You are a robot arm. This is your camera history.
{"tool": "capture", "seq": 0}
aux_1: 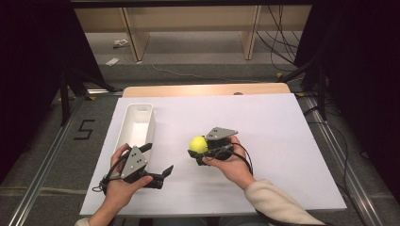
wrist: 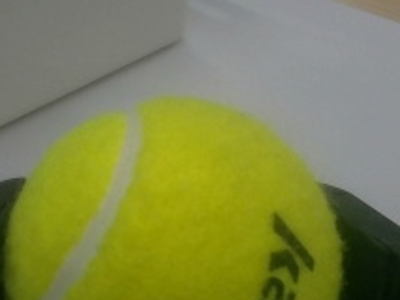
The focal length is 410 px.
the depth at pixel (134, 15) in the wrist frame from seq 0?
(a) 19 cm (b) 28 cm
b
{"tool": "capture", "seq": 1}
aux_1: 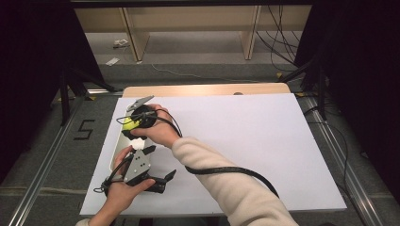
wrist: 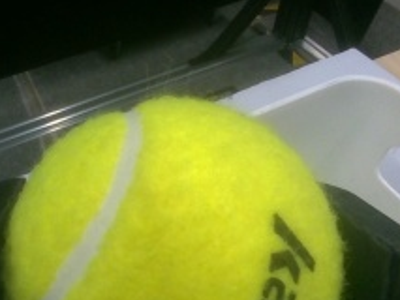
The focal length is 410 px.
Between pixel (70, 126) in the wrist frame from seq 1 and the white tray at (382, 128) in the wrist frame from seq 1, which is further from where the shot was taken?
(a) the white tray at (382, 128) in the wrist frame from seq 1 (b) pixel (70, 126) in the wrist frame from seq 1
b
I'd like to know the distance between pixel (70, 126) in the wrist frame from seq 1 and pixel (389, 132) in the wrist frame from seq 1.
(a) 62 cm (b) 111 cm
b
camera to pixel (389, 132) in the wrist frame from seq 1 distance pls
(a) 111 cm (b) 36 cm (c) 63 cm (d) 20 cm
d
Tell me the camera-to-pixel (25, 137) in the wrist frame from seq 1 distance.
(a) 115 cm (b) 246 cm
a
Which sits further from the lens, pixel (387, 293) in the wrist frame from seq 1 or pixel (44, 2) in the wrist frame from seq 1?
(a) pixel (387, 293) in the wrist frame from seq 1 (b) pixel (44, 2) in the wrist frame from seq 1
b
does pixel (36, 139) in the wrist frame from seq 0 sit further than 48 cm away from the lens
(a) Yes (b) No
b
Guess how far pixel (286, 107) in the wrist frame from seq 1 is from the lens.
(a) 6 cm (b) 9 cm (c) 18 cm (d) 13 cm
c
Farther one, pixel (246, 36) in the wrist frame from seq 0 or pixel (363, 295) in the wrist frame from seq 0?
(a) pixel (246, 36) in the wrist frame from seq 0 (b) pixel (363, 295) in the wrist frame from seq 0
a
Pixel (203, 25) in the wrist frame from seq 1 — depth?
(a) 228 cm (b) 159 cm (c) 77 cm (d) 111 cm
b
